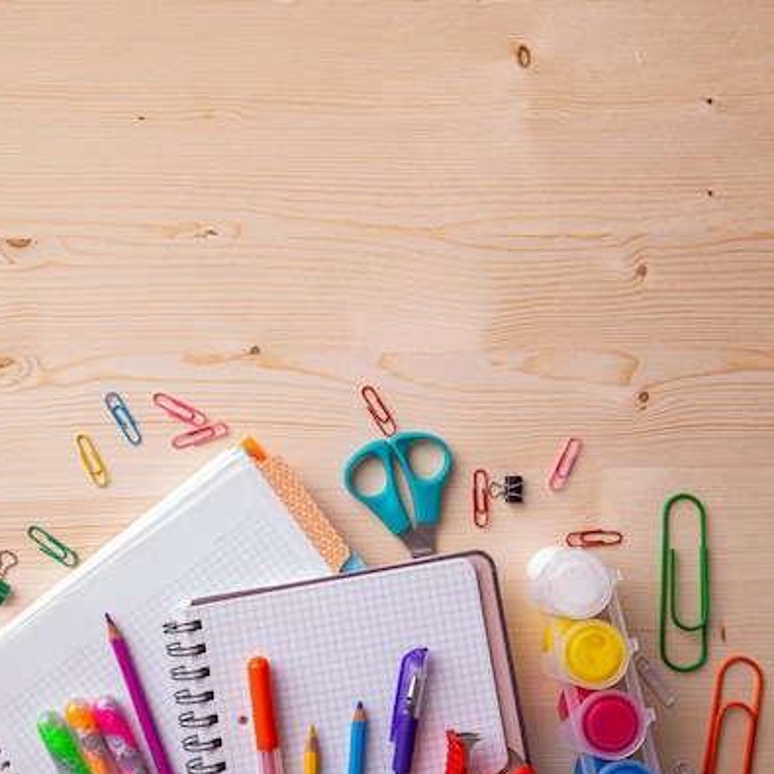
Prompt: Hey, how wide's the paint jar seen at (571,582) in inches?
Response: ~1.8 inches.

